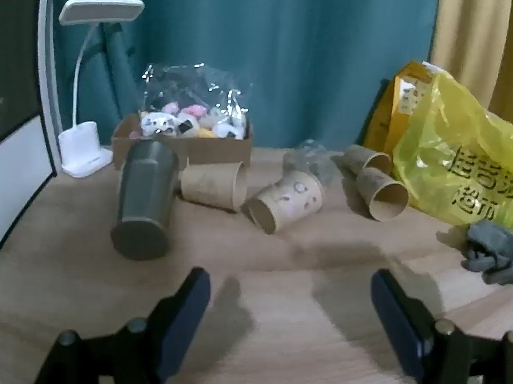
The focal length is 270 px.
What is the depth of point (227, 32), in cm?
41.6
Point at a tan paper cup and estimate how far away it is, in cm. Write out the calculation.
Location: (208, 184)
Opposite edges: (213, 164), (213, 206)
Size in the image = 206 − 164 = 42 px
True size ≈ 5.9 cm
Depth = focal length × true size ÷ size in the image = 270 × 5.9 ÷ 42 = 37.9 cm
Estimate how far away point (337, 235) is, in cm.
37.6
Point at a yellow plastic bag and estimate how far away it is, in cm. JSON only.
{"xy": [467, 166], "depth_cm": 41.8}
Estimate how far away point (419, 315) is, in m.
0.078
